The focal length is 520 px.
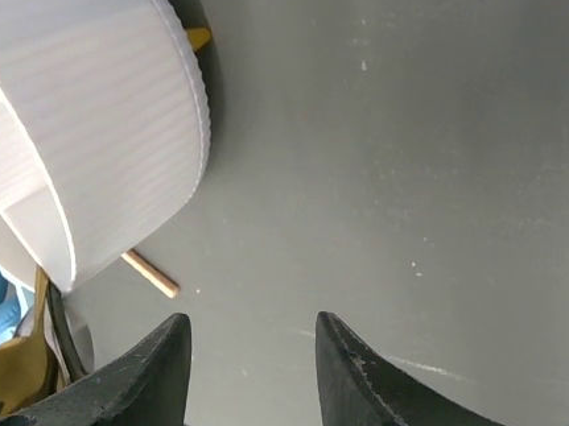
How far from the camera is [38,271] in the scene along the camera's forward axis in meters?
0.217

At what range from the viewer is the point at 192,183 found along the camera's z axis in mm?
234

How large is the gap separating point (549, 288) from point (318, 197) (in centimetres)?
9.8

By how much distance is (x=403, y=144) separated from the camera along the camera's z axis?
0.632ft

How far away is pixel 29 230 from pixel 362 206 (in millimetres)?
141

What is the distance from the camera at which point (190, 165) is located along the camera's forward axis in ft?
0.727

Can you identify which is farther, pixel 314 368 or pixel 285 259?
pixel 314 368

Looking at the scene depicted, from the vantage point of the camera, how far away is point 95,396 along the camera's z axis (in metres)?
0.082

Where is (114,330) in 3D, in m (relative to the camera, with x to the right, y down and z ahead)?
(-0.164, 0.113, 0.485)

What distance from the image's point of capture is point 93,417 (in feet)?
0.237

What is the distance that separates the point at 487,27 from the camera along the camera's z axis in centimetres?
15.6

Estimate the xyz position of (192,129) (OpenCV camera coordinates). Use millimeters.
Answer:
(-38, -34, 212)

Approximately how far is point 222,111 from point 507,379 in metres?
0.172

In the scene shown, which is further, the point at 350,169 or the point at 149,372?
the point at 350,169

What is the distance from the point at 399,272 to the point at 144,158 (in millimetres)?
116

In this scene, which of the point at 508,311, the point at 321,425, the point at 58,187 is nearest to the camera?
the point at 58,187

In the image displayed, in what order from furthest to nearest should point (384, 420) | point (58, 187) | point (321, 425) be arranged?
point (321, 425)
point (58, 187)
point (384, 420)

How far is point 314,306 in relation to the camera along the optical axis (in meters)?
0.273

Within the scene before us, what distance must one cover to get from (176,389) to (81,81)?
0.352 ft

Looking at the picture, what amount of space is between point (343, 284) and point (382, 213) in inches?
2.00

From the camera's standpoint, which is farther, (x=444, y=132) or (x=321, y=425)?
(x=321, y=425)

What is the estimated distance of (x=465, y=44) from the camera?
0.532ft

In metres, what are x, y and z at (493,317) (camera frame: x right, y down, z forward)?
(0.083, 0.042, 0.206)
